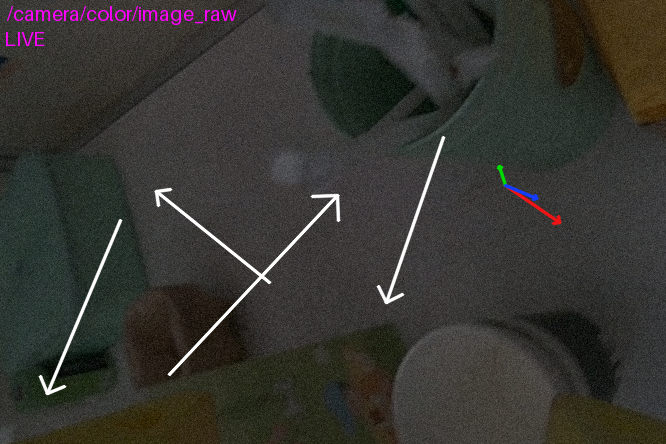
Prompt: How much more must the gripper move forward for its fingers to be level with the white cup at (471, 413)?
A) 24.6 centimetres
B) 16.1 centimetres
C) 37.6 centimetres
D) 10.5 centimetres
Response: B) 16.1 centimetres

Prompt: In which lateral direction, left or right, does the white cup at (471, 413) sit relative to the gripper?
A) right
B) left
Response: A) right

